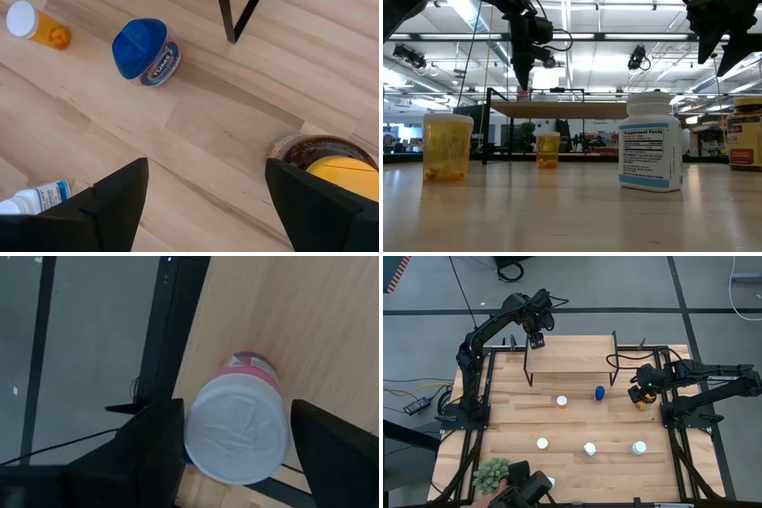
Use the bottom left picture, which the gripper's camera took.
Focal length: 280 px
(1) Move the end effector until it points at the white cap at <237, 434> — how far in each direction, sideways and vertical?
Solution: left by 0.3 centimetres, down by 0.1 centimetres
